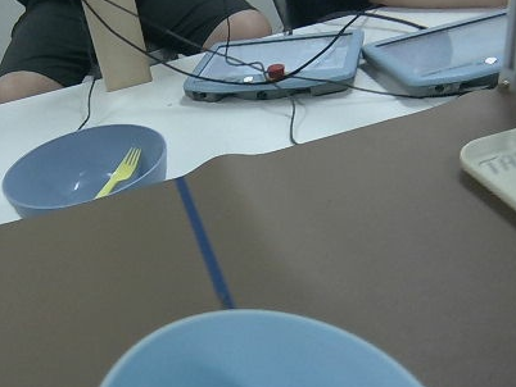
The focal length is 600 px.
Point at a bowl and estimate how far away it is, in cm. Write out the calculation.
Location: (62, 174)
Opposite edges: (3, 187), (164, 143)
Span in pixels = √((164 − 3)² + (187 − 143)²) = 167 px
True span ≈ 19.4 cm
Distance = focal length × true span / span in pixels = 600 × 19.4 / 167 = 69.7 cm
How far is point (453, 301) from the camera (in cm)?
40.8
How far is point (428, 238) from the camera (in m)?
0.467
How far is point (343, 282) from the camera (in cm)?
44.5
